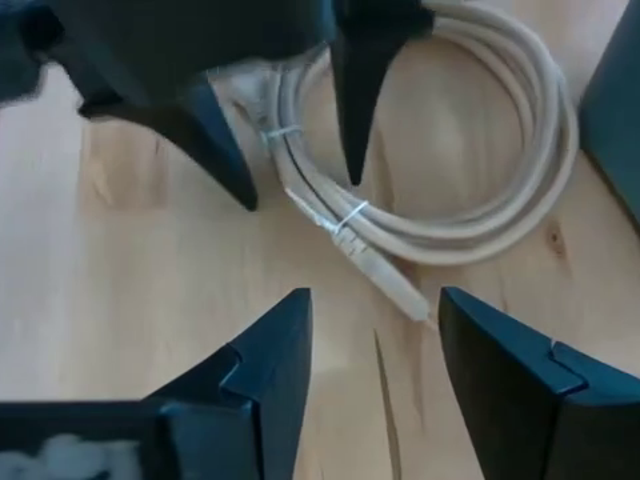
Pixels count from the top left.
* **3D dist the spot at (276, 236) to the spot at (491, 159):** 106 mm
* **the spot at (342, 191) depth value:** 186 mm
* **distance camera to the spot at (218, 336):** 186 mm
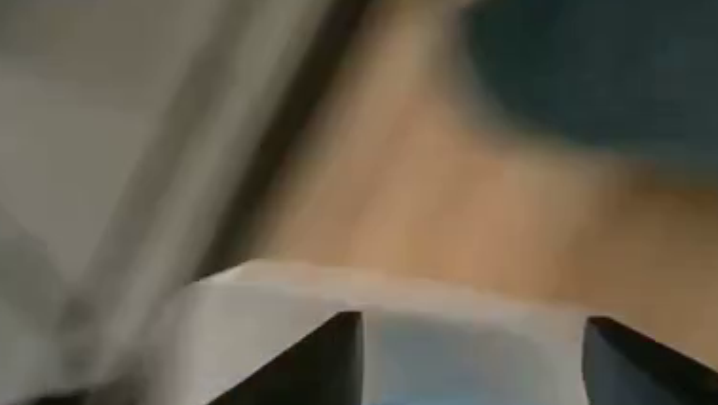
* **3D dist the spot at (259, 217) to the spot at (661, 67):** 184 mm
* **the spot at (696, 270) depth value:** 191 mm
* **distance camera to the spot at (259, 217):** 296 mm
